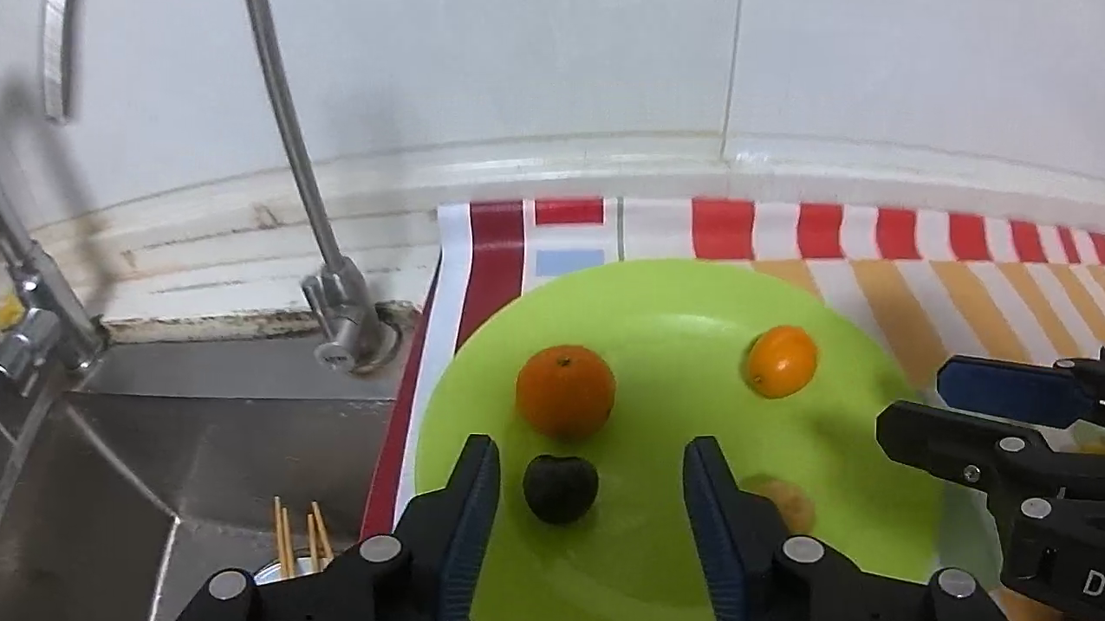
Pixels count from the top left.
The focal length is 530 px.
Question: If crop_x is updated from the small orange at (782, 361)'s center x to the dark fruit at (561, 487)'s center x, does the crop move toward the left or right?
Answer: left

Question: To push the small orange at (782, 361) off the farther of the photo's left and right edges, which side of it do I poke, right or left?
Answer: right

